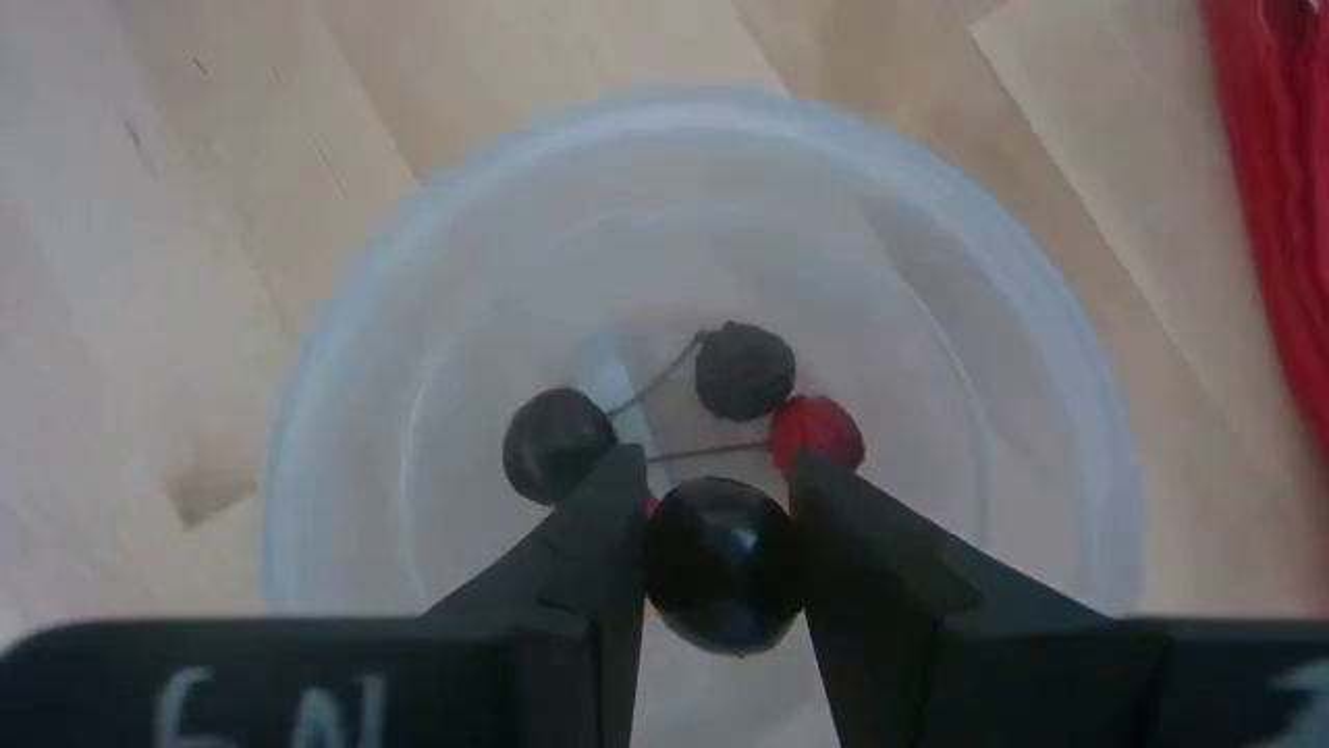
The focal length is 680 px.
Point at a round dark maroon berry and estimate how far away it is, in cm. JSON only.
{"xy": [744, 360], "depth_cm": 14.7}
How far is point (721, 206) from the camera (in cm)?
16.4
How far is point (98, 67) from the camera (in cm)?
17.6
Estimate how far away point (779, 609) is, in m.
0.090
